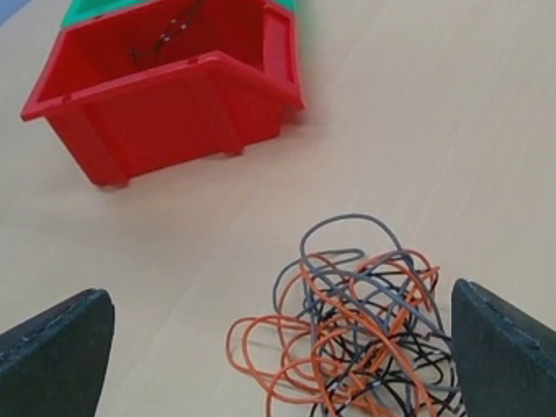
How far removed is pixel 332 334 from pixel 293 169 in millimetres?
153

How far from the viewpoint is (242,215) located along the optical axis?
0.410 metres

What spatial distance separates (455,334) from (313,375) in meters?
0.174

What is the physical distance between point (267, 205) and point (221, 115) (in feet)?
0.238

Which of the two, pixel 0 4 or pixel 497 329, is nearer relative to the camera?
pixel 497 329

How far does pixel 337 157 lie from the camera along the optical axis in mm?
418

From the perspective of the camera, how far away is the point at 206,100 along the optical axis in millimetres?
427

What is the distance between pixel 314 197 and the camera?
15.69 inches

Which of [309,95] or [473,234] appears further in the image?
[309,95]

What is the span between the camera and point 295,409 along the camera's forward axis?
0.986 feet

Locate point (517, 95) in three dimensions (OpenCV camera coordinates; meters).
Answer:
(0.151, -0.071, 0.401)

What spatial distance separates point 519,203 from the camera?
1.119 feet

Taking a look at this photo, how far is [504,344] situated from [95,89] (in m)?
0.363

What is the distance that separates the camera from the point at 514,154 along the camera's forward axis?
36.7 centimetres

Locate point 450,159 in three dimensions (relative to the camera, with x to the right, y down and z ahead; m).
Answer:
(0.103, -0.029, 0.382)

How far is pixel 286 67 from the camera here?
0.449m

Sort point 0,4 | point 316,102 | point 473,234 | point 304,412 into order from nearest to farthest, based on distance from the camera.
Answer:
point 304,412 → point 473,234 → point 316,102 → point 0,4

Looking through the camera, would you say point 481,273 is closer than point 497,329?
No

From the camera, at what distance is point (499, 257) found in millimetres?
321

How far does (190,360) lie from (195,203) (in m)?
0.125

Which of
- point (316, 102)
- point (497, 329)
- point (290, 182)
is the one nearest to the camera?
point (497, 329)

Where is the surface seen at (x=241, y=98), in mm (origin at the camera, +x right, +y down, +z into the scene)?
(-24, -72, 430)

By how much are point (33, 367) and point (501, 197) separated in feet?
0.960
